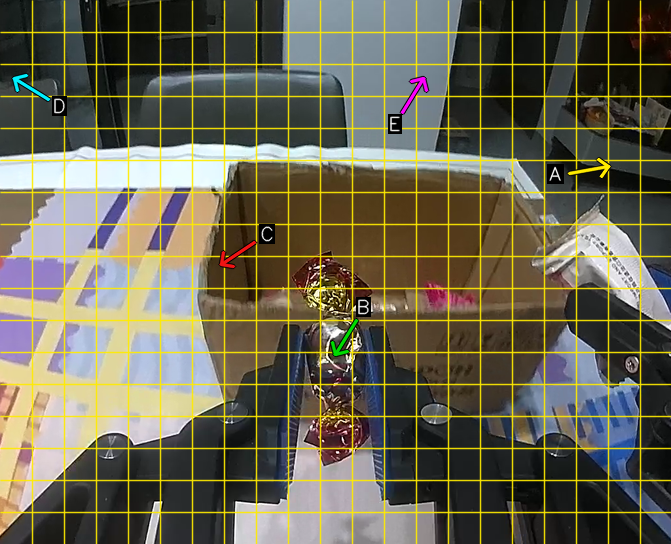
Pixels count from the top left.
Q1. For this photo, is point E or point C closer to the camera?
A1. point C

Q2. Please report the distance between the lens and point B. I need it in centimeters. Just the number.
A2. 11.3

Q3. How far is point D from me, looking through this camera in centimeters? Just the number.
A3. 119.9

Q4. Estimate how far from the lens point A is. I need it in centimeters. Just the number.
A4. 192.1

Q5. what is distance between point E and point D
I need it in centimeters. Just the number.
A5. 174.7

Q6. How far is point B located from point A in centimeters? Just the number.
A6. 250.3

